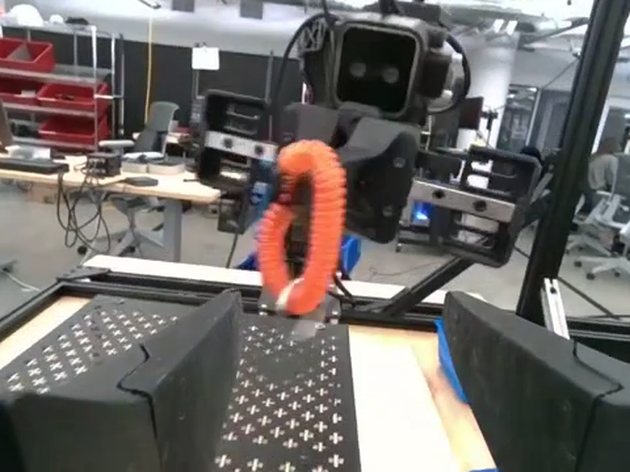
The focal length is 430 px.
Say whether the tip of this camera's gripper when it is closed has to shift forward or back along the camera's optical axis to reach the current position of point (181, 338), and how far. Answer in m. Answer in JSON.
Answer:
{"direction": "back", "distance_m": 0.032}

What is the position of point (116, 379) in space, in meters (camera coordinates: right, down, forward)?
(-0.030, 0.022, 0.063)

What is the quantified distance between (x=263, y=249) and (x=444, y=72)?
0.464 feet

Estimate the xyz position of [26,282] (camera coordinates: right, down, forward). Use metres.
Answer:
(-1.690, 0.273, 2.439)

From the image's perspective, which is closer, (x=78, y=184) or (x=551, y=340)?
(x=551, y=340)

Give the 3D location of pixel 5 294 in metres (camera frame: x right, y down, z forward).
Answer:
(-1.700, 0.321, 2.282)

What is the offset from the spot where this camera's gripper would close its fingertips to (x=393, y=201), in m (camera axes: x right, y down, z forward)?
(0.029, -0.037, 0.095)

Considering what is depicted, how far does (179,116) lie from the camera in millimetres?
3943

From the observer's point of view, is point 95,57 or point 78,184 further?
point 95,57

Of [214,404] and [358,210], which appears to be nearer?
[214,404]

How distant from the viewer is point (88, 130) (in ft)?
11.957

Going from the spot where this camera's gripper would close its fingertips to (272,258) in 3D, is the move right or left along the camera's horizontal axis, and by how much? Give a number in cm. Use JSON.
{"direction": "left", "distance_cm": 2.4}

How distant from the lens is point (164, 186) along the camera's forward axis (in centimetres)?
183.2

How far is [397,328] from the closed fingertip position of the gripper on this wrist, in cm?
56.7

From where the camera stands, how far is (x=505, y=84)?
4.782 metres

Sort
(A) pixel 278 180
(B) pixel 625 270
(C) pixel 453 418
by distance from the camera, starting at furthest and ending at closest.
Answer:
1. (B) pixel 625 270
2. (C) pixel 453 418
3. (A) pixel 278 180

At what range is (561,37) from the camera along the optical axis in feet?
15.655

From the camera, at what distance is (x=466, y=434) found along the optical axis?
0.439 metres

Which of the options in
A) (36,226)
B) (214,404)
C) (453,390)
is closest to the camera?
(214,404)

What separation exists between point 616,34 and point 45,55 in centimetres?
409.1

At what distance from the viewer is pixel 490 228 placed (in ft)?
0.713

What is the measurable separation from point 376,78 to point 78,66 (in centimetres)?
427.0

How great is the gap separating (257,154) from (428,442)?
1.129ft

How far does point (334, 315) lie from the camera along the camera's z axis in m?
0.605

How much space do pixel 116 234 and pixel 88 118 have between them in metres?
1.246

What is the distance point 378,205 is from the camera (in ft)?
0.679

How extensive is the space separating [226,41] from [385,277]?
2.782m
